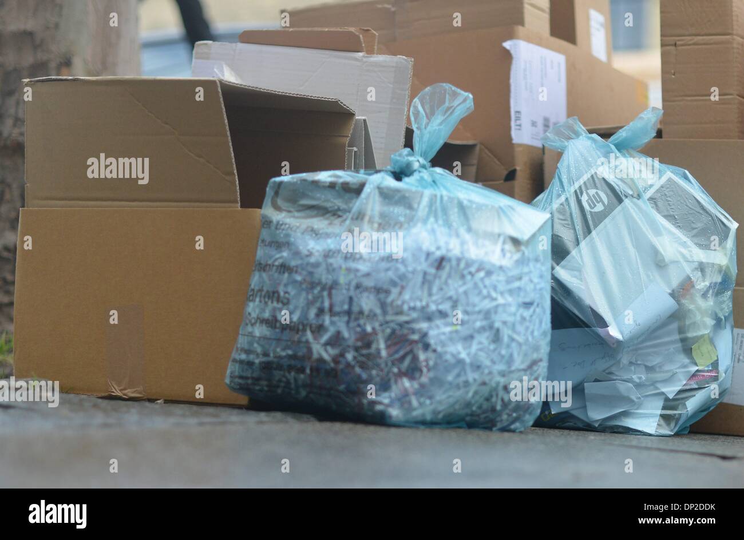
Can you estimate how wide the stacked cardboard box near (151,226) actually is, in m?

roughly 0.54 metres

What depth would a depth sensor at the camera report for the shipping label on box near (535,91), in m?

roughly 2.47 metres

the blue plastic garbage bag near (399,292), width
(Unit: m)

roughly 0.45 metres

Would a ruler show the packing tape strip near (125,352) as wider than 0.03 metres? (yes/no)

yes

Roughly how long would you say the packing tape strip near (125,352) is, in m?

roughly 0.14 metres

